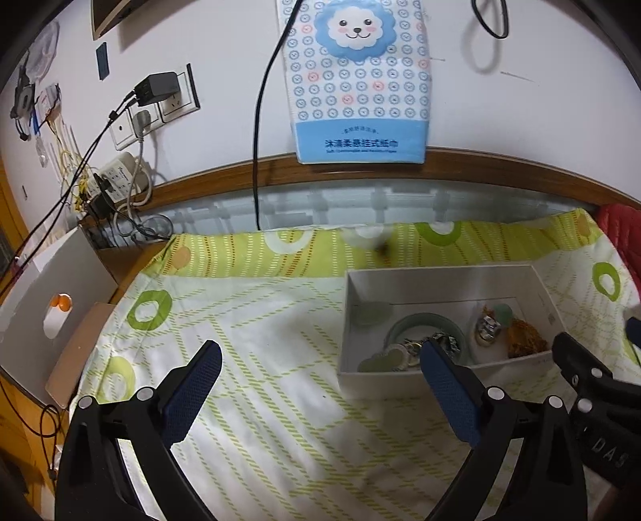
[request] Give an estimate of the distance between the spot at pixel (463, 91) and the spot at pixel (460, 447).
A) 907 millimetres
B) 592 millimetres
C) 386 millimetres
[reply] C) 386 millimetres
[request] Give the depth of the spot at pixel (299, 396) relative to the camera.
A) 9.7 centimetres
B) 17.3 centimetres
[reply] B) 17.3 centimetres
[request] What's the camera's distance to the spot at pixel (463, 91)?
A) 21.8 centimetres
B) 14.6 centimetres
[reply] A) 21.8 centimetres
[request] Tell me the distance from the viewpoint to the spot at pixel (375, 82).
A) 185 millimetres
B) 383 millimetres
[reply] A) 185 millimetres
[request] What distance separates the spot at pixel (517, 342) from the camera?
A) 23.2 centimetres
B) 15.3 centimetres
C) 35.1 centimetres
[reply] B) 15.3 centimetres
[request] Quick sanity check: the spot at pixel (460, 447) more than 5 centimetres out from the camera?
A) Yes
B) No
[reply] A) Yes
